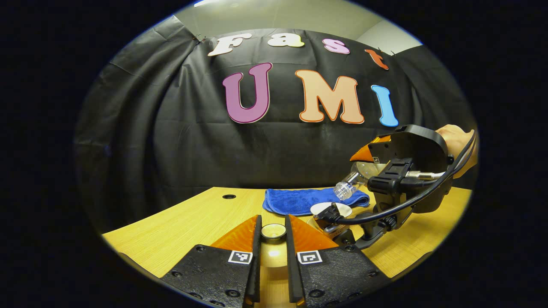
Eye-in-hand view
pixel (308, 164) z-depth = 0.60 m
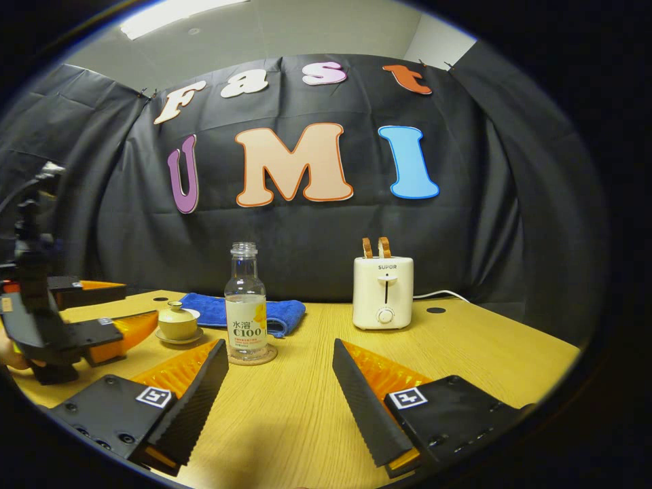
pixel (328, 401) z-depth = 0.20 m
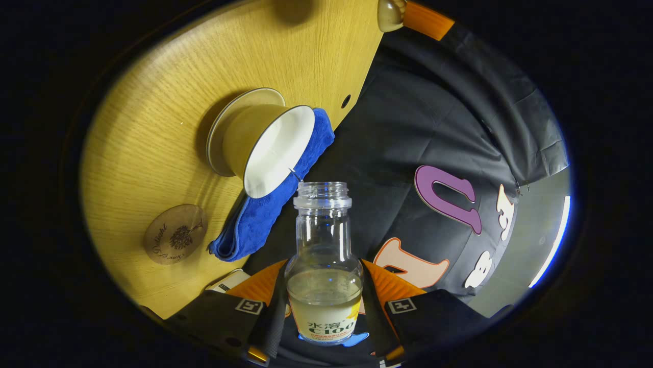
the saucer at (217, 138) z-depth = 0.11 m
